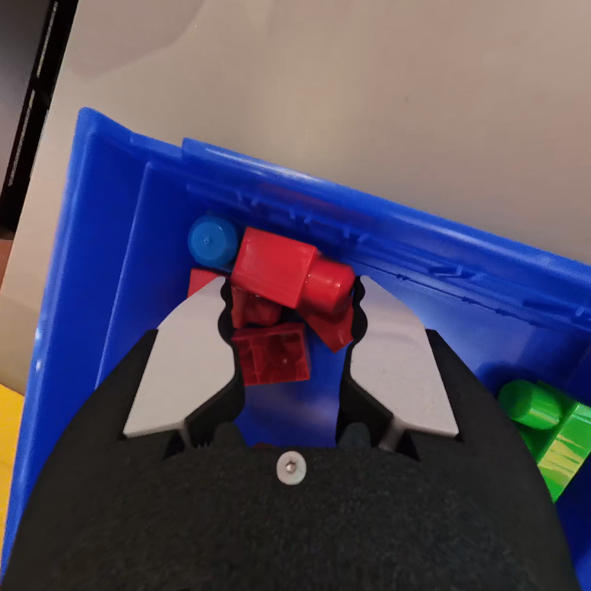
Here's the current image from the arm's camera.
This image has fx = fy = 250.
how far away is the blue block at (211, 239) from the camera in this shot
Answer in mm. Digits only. 124
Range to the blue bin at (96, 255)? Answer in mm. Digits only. 99
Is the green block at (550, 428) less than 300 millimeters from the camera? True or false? True.
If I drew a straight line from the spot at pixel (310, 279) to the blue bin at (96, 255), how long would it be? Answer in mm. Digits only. 89
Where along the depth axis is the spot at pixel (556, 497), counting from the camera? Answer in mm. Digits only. 147
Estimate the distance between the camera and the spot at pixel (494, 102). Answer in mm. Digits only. 153
